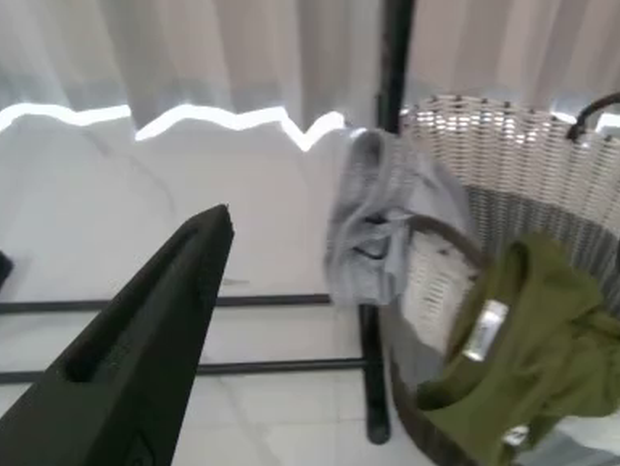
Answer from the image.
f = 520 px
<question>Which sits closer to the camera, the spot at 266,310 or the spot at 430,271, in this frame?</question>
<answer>the spot at 430,271</answer>
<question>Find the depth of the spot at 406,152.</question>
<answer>48.5 centimetres</answer>
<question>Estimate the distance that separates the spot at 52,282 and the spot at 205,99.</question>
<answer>60.4 centimetres</answer>
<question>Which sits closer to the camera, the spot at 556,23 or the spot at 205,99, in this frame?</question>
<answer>the spot at 556,23</answer>
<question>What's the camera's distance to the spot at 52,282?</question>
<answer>107.4 centimetres</answer>
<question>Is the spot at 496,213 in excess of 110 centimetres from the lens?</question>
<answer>no</answer>
